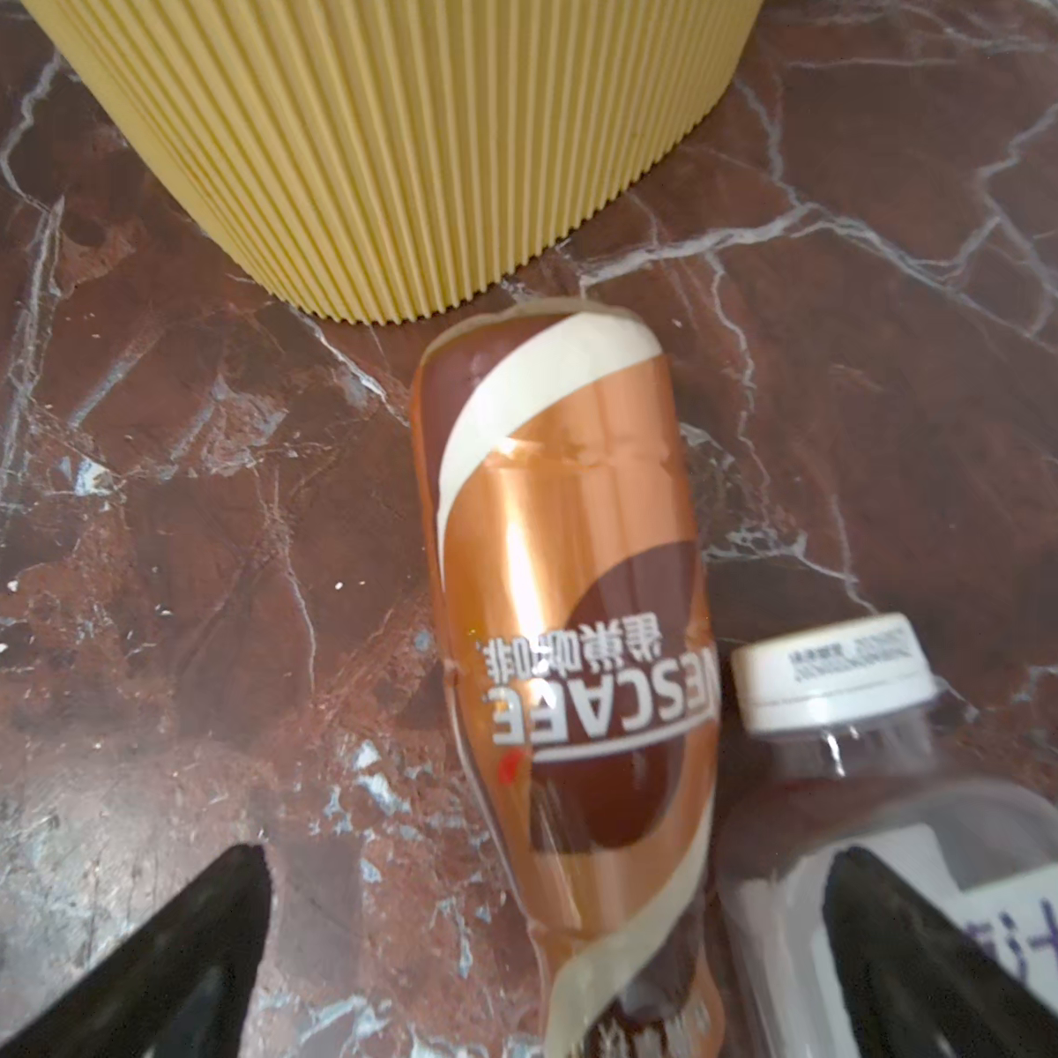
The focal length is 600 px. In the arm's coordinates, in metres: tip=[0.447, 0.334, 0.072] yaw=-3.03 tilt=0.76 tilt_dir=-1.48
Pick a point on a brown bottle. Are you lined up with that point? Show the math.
Brown bottle: at (581, 663)
Where the gripper would land if lowered vertically: (531, 863)
Offset right in the picture ≈ 0.008 m
Offset up in the picture ≈ 0.030 m
Picture right, in the arm's axes = (cos(yaw), sin(yaw)) = (cos(-3.03), sin(-3.03)) = (-0.994, -0.111)
Picture up, in the arm's axes = (-sin(yaw), cos(yaw)) = (0.111, -0.994)
Move = offset right × picture right + offset up × picture up = 0.008 × (-0.994, -0.111) + 0.030 × (0.111, -0.994) = (-0.005, -0.031) m
New position = tip + move = (0.447, 0.334) + (-0.005, -0.031) = (0.442, 0.303) m
Distance to move = √((-0.005)² + (-0.031)²) = 0.031 m
Lined up (within 0.02 m)? 0.031 ≥ 0.02, so no
